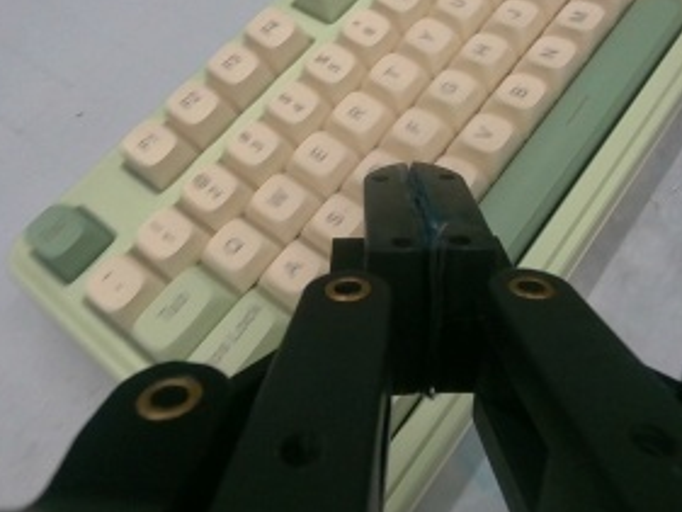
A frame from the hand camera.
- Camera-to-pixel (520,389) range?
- 2.7 inches
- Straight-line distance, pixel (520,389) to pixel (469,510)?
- 3.4 inches
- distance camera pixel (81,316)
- 6.2 inches
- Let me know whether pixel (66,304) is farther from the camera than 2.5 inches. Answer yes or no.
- yes
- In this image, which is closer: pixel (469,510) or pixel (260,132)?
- pixel (469,510)
